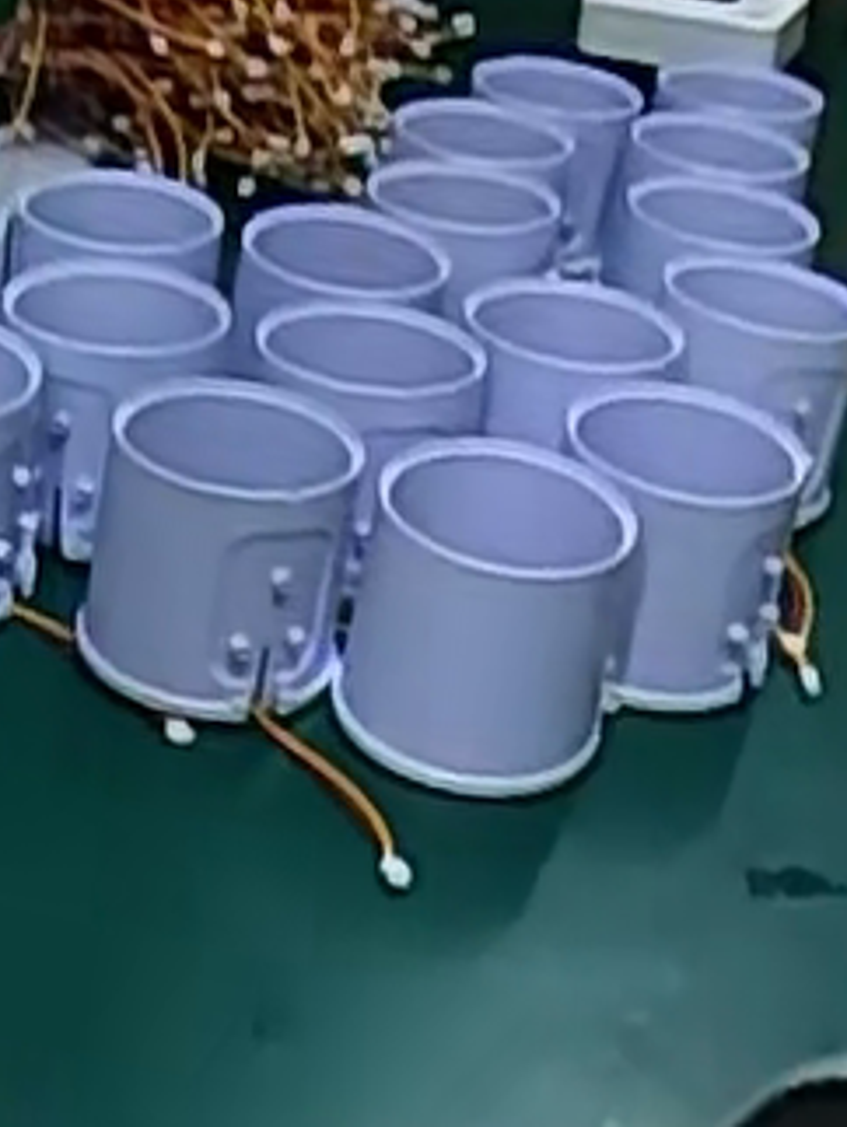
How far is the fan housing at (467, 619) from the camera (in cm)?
47.7
